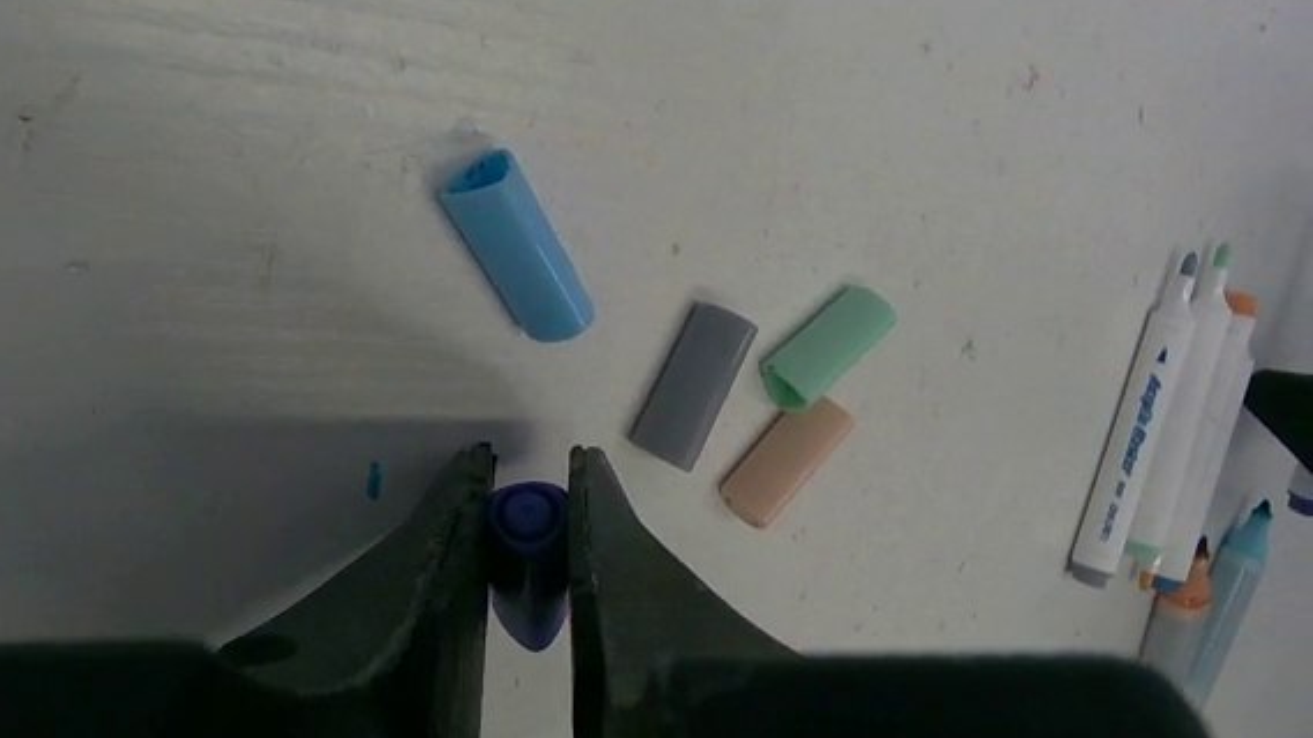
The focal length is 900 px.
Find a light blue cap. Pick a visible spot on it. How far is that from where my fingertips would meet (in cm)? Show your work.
Where the fingertips would meet: pixel (538, 459), depth ≈ 14.8 cm
Light blue cap: pixel (516, 241), depth ≈ 13.5 cm
Forward = object depth − fingertip depth = 13.5 − 14.8 = -1.3 cm
Right of the fingertips ≈ -0.3 cm
Down from the fingertips ≈ -3.5 cm
Distance = √(forward² + right² + down²) = √((-1.3)² + (-0.3)² + (-3.5)²) = 3.7 cm
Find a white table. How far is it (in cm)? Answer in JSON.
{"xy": [181, 26], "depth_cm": 11.0}
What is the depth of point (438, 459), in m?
0.148
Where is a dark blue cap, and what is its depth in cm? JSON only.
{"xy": [528, 577], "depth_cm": 12.4}
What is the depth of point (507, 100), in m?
0.138
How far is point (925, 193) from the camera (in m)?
0.203
